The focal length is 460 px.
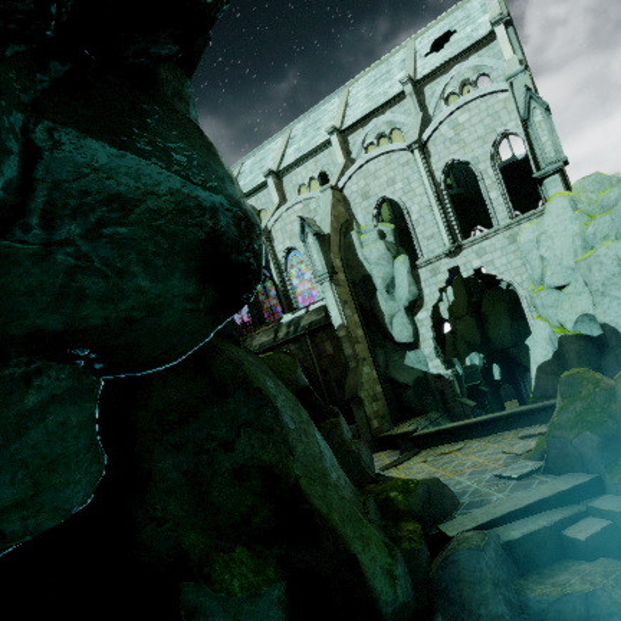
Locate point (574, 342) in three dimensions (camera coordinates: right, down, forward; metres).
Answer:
(10.21, 1.24, 16.76)

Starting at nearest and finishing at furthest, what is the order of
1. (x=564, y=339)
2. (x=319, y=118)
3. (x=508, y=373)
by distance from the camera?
(x=564, y=339) < (x=319, y=118) < (x=508, y=373)

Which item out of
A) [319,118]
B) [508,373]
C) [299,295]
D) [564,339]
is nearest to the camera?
[564,339]

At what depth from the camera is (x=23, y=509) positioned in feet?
14.9

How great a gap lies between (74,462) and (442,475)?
11.6 m

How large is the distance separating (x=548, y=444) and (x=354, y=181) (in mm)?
22033

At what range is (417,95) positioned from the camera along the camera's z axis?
29.9 m

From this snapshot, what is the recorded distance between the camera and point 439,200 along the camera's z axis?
84.2ft

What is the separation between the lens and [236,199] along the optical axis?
22.0ft

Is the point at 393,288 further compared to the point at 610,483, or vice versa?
the point at 393,288

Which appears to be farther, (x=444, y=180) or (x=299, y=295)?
(x=299, y=295)

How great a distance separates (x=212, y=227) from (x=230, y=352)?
10.1 ft

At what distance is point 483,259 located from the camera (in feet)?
80.3

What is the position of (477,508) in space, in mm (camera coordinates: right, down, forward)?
(3912, 4591, 9962)

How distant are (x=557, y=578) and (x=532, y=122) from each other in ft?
58.0

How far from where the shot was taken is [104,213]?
5.15 meters

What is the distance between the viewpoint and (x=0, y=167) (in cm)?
452

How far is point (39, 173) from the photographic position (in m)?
4.84

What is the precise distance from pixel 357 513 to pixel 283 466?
4.86 feet

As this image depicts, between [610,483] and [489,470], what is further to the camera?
[489,470]

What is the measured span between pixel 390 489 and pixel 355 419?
13.7 m

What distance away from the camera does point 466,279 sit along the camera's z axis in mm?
39114

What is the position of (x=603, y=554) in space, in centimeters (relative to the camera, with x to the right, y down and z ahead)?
(547, 454, 769)
